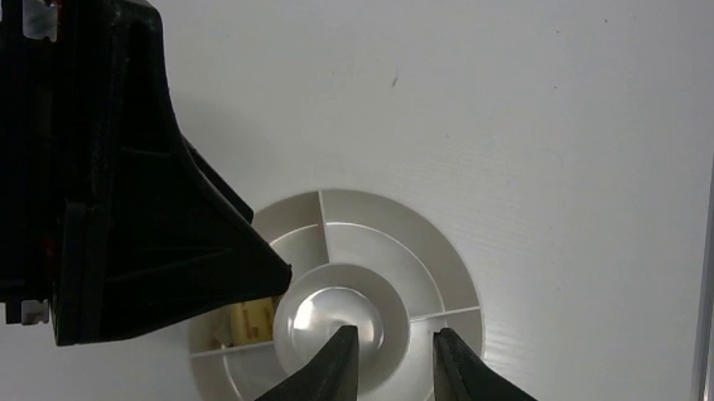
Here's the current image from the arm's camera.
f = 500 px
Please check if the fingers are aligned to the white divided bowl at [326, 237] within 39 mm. No
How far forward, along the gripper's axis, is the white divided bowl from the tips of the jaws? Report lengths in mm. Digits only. 97
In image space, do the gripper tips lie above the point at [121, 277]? No
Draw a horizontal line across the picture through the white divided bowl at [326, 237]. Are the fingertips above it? No
